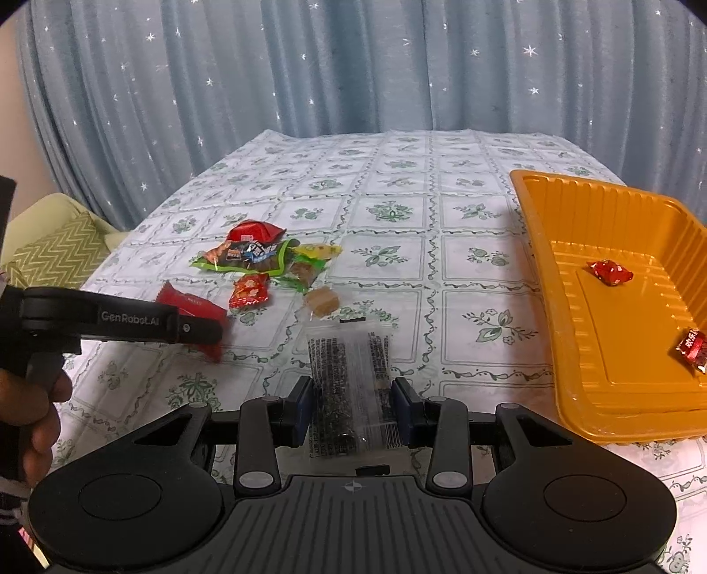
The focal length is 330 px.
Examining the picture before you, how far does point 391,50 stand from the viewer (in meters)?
0.568

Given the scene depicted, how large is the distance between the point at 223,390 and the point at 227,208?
1.070 ft

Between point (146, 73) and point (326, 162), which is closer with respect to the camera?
point (326, 162)

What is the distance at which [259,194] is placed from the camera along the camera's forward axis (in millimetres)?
454

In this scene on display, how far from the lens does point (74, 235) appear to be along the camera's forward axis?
2.739ft

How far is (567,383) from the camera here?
10.7 cm

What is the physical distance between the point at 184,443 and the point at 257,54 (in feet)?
2.946

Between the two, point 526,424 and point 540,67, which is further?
point 540,67

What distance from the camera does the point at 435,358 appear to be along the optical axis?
20.5 cm

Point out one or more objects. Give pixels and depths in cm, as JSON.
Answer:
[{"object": "orange tray", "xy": [575, 389], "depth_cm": 10.4}]

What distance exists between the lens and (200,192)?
53.2cm

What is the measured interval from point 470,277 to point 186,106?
0.932 m

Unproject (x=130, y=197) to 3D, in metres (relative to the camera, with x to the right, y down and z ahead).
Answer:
(-0.859, -0.421, 1.024)

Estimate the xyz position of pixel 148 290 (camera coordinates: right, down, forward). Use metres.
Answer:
(-0.228, -0.017, 0.320)

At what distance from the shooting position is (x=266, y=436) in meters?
0.074

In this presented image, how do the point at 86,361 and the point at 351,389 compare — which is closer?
the point at 351,389

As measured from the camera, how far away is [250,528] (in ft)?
0.142

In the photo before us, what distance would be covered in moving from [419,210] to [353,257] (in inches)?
4.33
